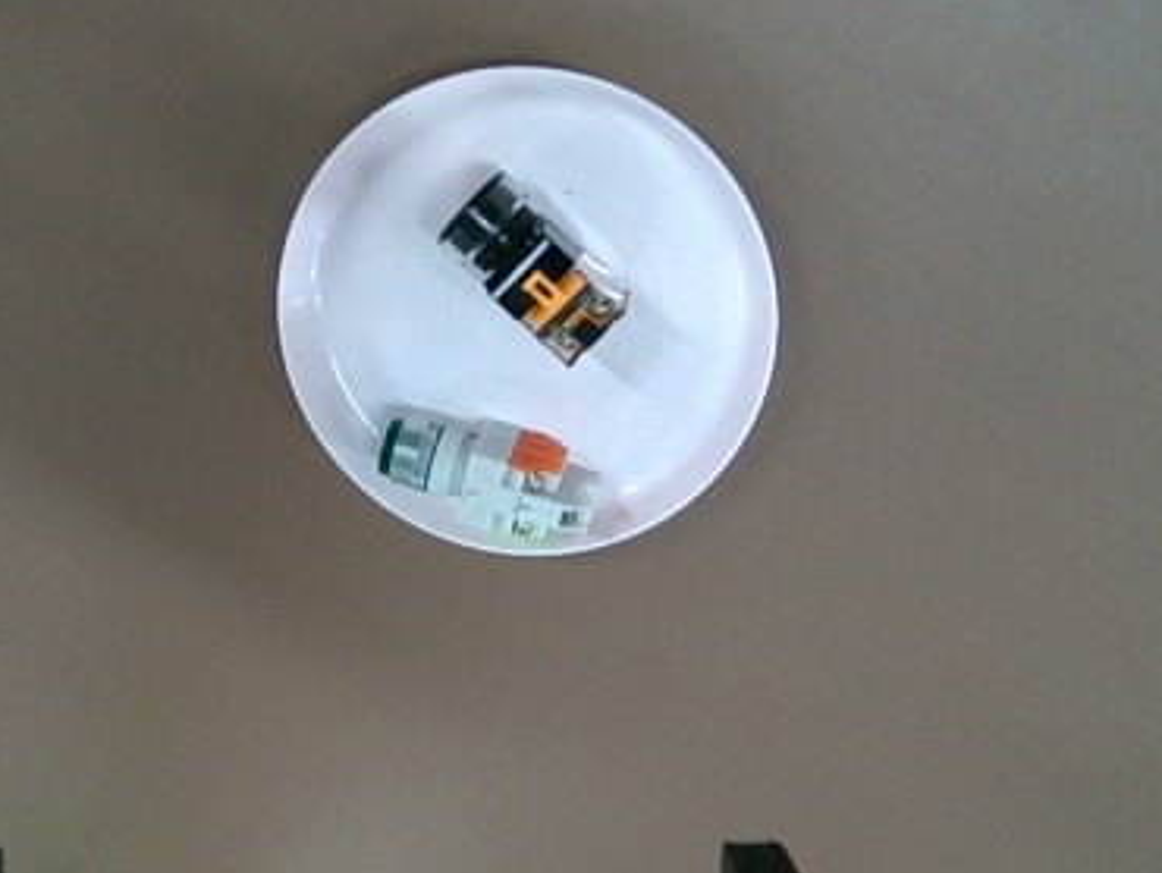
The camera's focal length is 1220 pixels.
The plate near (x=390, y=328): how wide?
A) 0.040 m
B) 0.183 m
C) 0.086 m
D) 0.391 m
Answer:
B
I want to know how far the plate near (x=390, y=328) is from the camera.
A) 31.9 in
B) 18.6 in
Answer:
B
